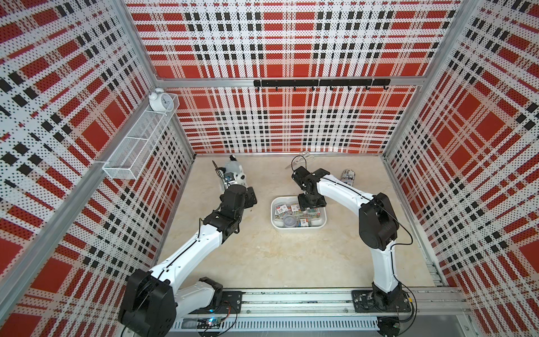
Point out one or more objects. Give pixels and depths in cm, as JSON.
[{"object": "black hook rail", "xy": [312, 83], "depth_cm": 90.4}, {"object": "white wire mesh shelf", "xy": [128, 161], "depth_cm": 69.5}, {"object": "aluminium base rail", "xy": [298, 311], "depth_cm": 74.1}, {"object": "white alarm clock", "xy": [159, 101], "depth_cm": 81.1}]
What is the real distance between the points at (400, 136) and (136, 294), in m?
1.270
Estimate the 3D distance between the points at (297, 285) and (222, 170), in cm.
55.2
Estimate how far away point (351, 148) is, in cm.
127.2
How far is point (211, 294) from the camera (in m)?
0.628
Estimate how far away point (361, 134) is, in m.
1.196
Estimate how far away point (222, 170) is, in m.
0.886
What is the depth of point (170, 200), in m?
1.052
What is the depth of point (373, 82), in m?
0.901
